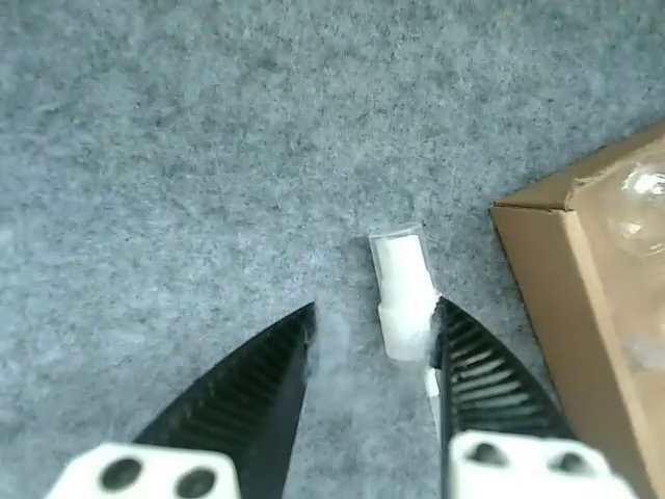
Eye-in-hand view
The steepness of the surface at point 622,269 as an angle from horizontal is 1 deg.
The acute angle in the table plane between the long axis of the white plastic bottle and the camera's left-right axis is 87 deg.
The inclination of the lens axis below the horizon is 76 deg.
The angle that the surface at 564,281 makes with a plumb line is 2 deg.
